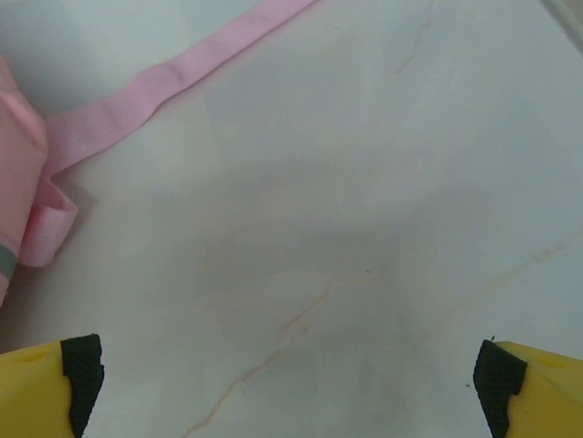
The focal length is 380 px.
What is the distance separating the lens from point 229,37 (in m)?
0.219

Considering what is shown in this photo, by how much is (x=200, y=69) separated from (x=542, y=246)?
19.2 centimetres

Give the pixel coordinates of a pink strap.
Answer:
[187,68]

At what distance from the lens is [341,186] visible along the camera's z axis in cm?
18.4

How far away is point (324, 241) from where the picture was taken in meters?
0.173

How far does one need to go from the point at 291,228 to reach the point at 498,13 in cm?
19.0

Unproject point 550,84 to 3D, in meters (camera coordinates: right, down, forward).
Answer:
(0.143, -0.074, 0.214)

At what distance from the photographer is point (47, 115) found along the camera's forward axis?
0.636 ft

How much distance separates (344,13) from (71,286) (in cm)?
20.9

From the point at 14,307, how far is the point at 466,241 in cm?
19.9

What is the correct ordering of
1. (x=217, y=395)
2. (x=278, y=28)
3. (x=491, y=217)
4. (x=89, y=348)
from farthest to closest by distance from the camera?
(x=278, y=28) > (x=491, y=217) > (x=217, y=395) > (x=89, y=348)

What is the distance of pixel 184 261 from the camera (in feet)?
0.546

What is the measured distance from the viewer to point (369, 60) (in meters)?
0.216

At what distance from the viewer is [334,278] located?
166 millimetres

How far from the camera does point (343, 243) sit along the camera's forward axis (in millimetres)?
173

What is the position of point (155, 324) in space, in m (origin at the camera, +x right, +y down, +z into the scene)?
(-0.056, 0.043, 0.156)

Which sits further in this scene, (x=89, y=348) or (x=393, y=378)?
(x=393, y=378)

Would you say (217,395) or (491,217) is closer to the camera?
(217,395)
